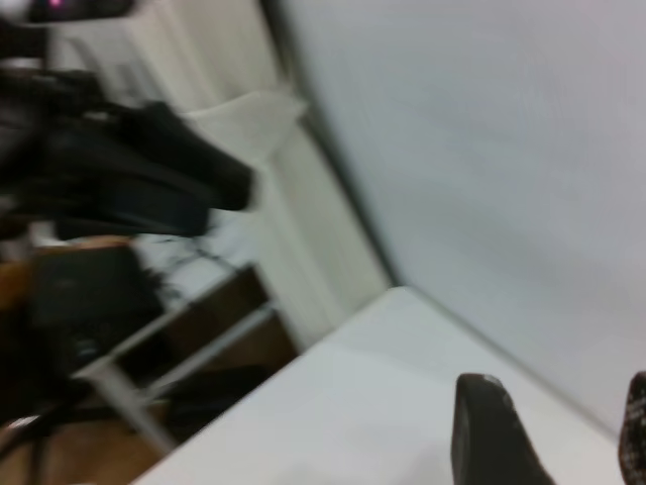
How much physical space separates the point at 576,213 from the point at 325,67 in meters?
0.425

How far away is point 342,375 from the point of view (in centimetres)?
94.2

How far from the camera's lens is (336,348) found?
0.997 m

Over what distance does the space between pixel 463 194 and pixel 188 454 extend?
0.595m

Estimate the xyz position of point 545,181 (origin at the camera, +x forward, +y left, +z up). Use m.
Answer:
(0.516, -0.190, 0.055)

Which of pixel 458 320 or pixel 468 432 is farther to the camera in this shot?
pixel 458 320

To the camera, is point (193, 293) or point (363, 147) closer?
point (363, 147)

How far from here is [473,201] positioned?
25.63 inches

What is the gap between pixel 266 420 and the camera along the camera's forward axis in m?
0.940

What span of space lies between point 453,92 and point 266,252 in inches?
21.97

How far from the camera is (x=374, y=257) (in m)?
1.099

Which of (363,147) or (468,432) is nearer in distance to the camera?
(468,432)

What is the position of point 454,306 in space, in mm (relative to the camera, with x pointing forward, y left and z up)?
(883, -197, -85)

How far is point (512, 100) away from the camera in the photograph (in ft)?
1.620

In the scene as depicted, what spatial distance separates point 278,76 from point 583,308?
1.876ft

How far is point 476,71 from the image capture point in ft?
1.688

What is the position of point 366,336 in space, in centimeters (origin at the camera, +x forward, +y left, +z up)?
(98.5, -7.9, -14.3)

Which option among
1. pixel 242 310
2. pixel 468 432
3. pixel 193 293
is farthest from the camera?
pixel 242 310

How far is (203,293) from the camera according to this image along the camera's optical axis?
1.343m

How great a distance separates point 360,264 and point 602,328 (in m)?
0.557

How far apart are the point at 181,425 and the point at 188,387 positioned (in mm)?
142

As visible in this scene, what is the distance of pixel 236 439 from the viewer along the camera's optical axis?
93.6 cm

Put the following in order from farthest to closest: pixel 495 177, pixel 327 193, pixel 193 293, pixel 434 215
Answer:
pixel 193 293, pixel 327 193, pixel 434 215, pixel 495 177
